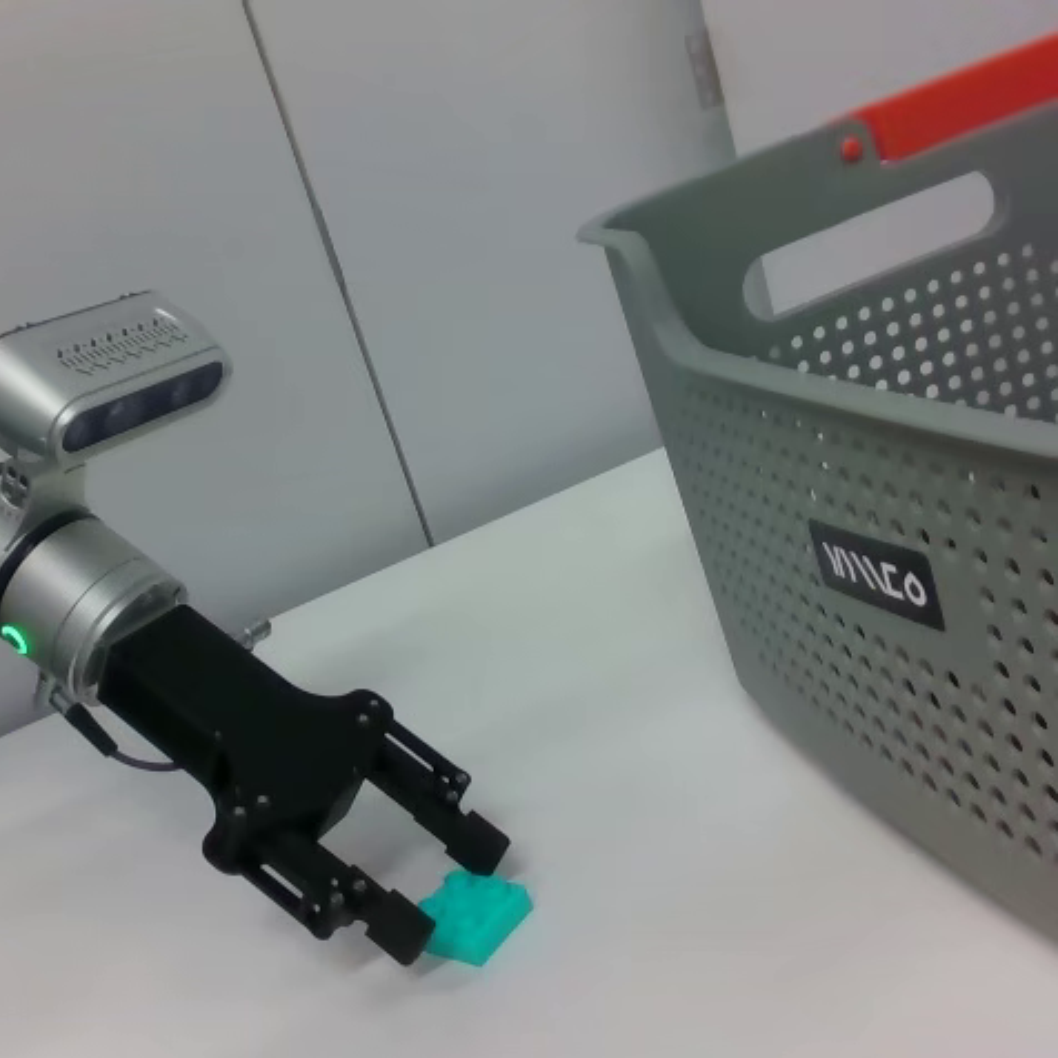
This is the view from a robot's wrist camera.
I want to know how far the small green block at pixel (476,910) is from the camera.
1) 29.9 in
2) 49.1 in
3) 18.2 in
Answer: 3) 18.2 in
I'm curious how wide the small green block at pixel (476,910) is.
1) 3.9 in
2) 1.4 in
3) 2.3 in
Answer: 2) 1.4 in
